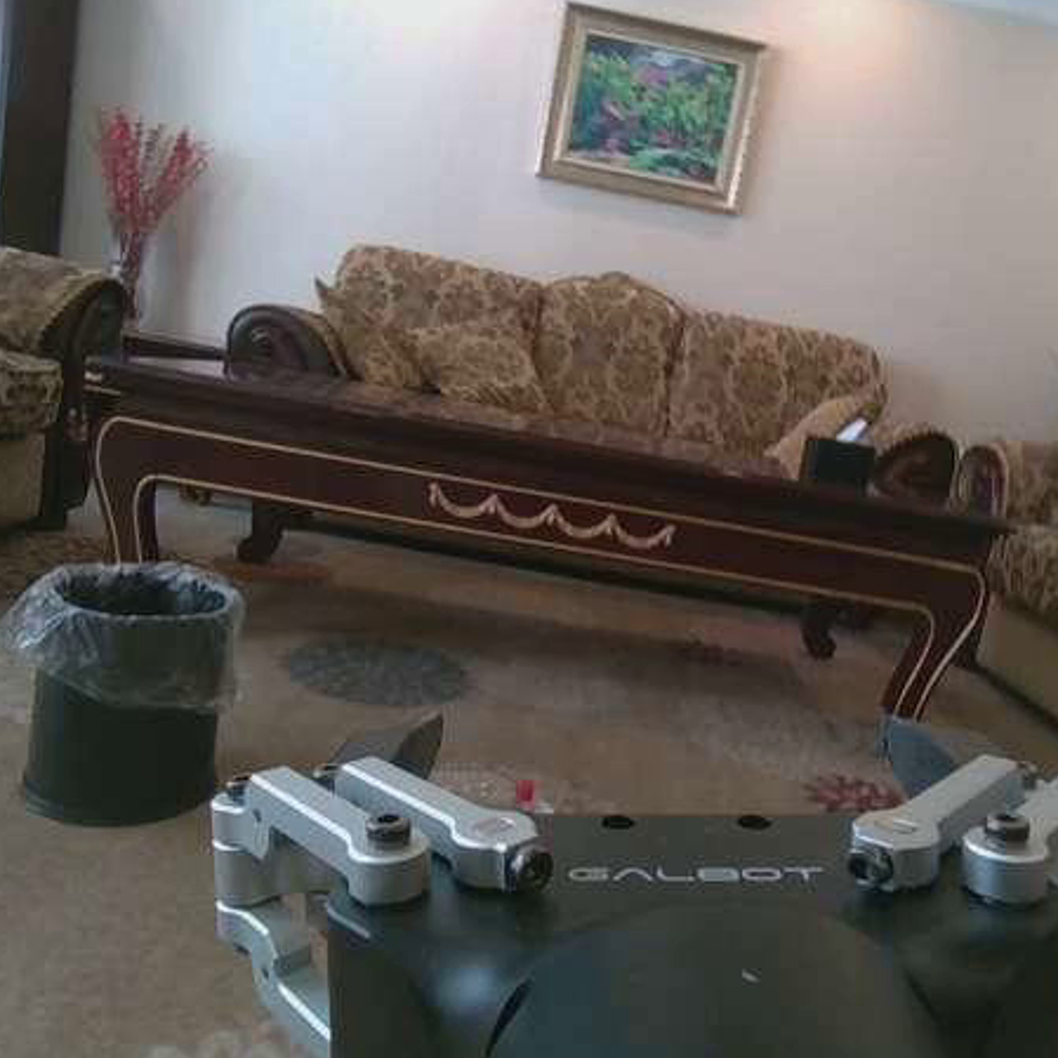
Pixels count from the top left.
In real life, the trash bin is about 13.1 in long.
